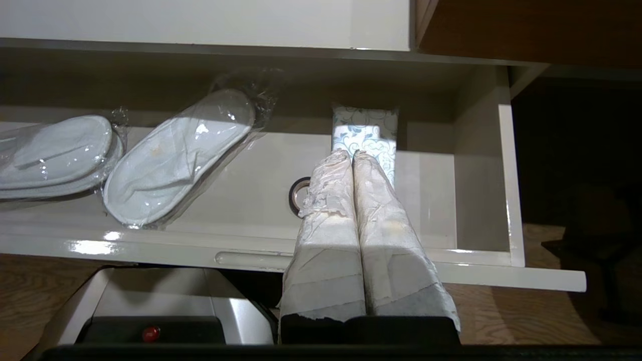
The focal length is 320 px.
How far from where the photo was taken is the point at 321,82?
536 mm

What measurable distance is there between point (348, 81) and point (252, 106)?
0.162m

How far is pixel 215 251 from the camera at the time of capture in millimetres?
344

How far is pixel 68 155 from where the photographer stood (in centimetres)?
49.5

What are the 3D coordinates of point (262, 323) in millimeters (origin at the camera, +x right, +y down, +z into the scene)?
(-116, 264, 606)

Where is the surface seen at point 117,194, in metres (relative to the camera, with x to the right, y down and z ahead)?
(-0.311, 0.018, 0.482)

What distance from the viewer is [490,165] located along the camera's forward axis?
16.08 inches

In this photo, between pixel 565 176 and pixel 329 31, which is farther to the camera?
pixel 565 176

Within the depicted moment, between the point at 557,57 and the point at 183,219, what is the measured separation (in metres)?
0.530

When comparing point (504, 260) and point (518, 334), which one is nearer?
point (504, 260)

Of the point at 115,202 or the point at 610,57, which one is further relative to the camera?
the point at 115,202

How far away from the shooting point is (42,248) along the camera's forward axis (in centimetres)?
34.5

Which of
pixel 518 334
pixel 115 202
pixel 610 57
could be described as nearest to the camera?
pixel 610 57

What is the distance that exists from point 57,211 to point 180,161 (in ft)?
0.752

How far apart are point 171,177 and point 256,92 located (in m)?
0.191

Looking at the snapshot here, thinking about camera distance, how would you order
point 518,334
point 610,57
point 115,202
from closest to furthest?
point 610,57
point 115,202
point 518,334

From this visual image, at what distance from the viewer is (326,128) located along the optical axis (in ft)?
1.789

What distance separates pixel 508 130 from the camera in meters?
0.387

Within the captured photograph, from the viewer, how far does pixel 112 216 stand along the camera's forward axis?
1.688 feet

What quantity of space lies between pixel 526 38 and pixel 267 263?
33.6 cm

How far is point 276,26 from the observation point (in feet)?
1.166

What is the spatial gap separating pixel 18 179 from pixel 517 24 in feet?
2.268

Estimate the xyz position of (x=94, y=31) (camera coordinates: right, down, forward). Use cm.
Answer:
(-25.9, -16.9, 36.0)
